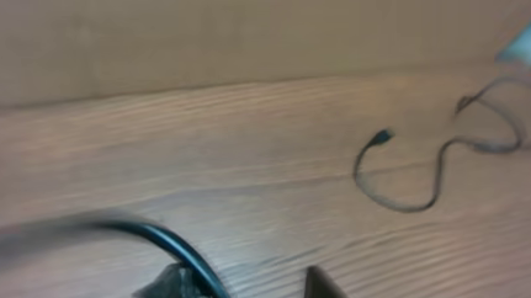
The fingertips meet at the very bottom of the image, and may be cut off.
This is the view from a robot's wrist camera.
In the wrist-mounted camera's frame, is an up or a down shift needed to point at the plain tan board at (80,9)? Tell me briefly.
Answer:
In the picture, up.
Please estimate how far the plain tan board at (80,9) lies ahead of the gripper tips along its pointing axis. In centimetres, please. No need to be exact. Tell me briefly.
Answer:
Approx. 37 cm.
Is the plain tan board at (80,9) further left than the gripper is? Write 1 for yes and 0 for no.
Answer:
1
